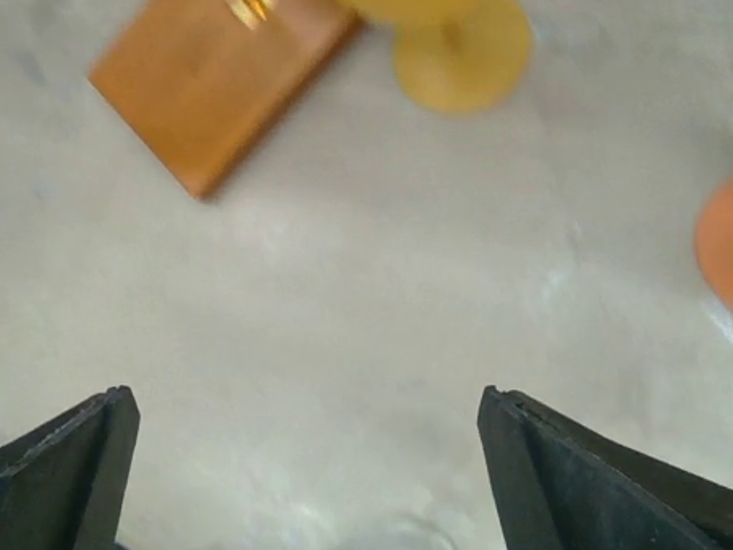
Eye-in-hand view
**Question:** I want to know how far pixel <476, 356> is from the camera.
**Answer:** I'd say 36.3 centimetres.

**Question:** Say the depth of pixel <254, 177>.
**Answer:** Its depth is about 41.2 centimetres.

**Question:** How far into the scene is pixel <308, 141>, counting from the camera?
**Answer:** Maybe 40.4 centimetres.

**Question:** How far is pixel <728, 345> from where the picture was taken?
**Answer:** Somewhere near 33.1 centimetres.

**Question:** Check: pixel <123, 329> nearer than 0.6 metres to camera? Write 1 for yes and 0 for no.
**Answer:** 1

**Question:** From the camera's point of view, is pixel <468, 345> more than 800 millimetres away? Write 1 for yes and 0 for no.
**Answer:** 0

